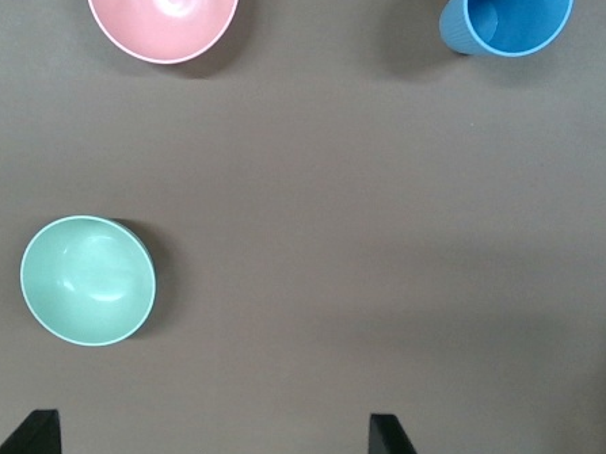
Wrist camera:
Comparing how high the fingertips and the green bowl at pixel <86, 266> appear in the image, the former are lower.
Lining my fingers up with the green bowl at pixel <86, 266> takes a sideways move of 16.8 centimetres to the left.
